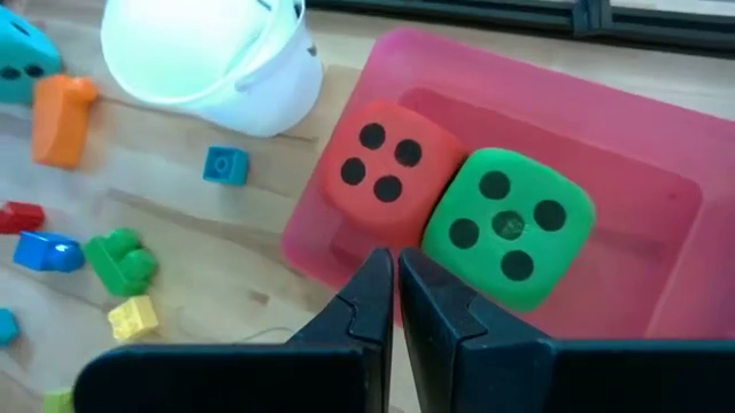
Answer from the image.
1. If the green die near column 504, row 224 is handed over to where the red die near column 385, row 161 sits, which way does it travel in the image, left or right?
Left.
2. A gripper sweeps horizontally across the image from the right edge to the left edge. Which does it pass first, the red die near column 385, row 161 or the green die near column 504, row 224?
The green die.
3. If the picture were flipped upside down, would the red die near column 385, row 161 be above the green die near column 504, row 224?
No.
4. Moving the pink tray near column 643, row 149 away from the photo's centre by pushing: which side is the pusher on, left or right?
Left.
